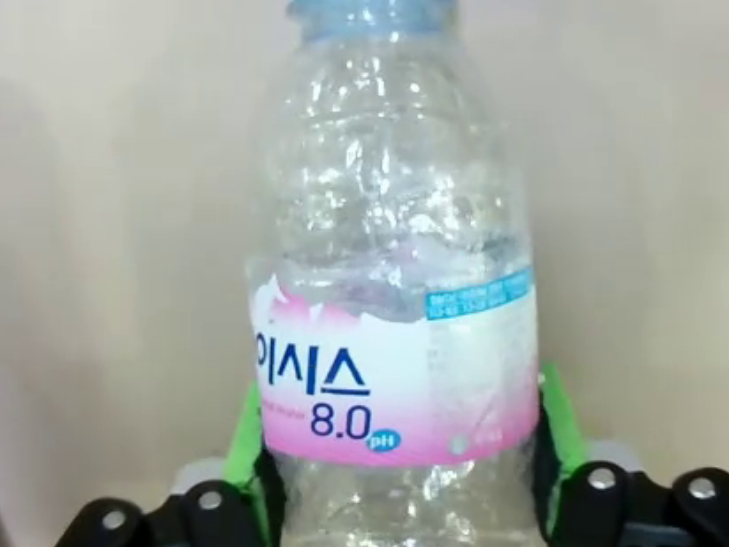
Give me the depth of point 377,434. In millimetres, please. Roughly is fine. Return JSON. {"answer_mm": 103}
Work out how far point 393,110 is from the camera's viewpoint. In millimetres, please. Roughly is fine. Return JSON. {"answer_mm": 100}
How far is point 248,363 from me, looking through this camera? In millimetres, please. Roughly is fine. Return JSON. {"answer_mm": 163}
